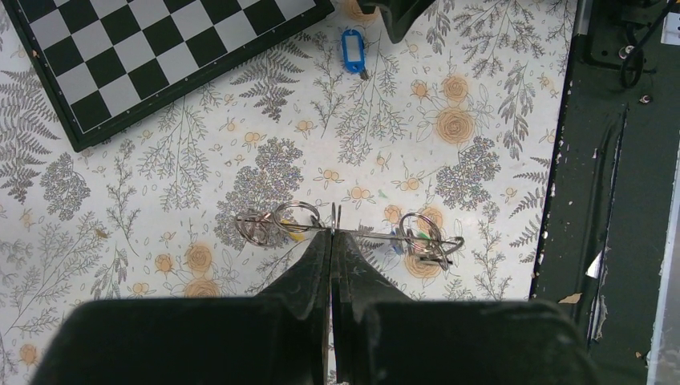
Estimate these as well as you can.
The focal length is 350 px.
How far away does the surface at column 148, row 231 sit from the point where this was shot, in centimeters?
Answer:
37.4 cm, roughly.
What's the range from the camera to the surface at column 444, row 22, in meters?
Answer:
Roughly 0.383 m.
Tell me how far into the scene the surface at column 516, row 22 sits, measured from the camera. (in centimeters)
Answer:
It's about 38.0 cm away.
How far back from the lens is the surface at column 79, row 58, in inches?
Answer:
The depth is 14.6 in.
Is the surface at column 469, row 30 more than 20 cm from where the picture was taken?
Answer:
Yes
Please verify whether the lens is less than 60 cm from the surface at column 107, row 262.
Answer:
Yes
